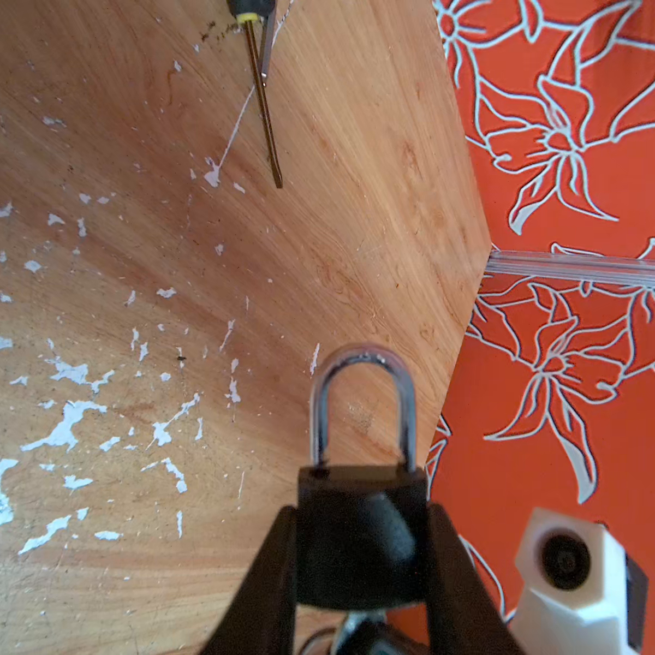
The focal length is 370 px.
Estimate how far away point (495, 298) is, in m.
0.807
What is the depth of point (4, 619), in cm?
18.3
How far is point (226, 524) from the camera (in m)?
0.290
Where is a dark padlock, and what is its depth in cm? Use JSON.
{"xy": [361, 506], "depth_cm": 8.6}
